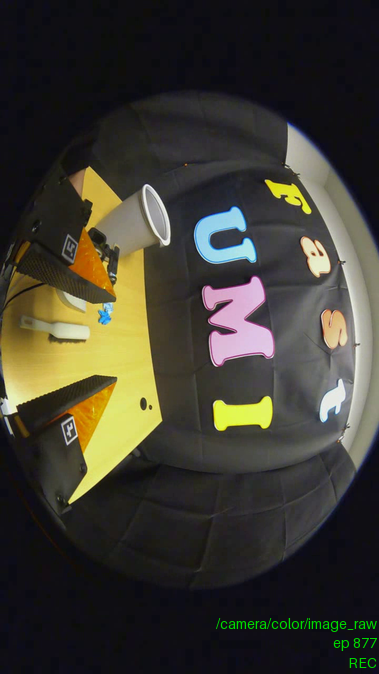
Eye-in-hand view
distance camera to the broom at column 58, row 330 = 246 millimeters.
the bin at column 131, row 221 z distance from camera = 366 millimeters.
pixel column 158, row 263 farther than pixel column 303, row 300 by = 195 millimeters.
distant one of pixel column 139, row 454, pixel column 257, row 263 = Pixel column 139, row 454.
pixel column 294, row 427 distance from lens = 550 millimeters.
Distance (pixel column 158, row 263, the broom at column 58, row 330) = 619 millimeters.
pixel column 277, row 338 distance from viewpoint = 585 millimeters.
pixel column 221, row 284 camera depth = 654 millimeters.
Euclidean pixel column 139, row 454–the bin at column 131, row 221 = 1146 millimeters.
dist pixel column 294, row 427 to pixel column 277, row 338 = 460 millimeters.
